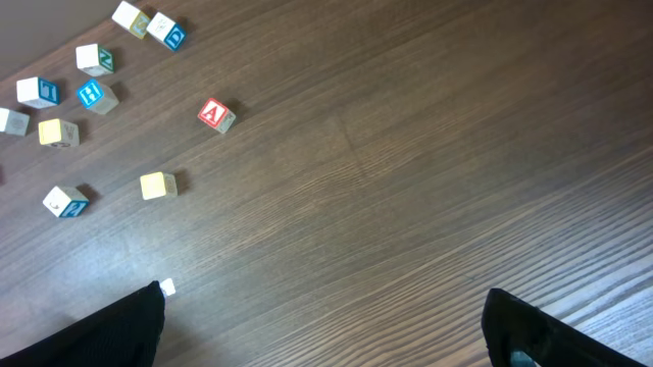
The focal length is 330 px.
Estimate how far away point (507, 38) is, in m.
0.426
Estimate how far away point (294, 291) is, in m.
0.414
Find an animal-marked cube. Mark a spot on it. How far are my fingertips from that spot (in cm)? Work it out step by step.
Where the fingertips would meet: pixel (322, 304), depth ≈ 9.5 cm
Animal-marked cube: pixel (164, 30), depth ≈ 43.3 cm
Forward = object depth − fingertip depth = 43.3 − 9.5 = 33.8 cm
Right of the fingertips ≈ -20.9 cm
Down from the fingertips ≈ -23.6 cm
Total distance = √(forward² + right² + down²) = √(33.8² + (-20.9)² + (-23.6)²) = 46.2 cm
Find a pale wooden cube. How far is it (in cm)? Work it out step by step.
Location: (57, 130)
Opposite edges: (59, 119), (59, 147)
Size in the image = 147 − 119 = 28 px
True size ≈ 3.7 cm
Depth = focal length × true size / size in the image = 330 × 3.7 / 28 = 43.6 cm
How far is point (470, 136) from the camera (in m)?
0.416
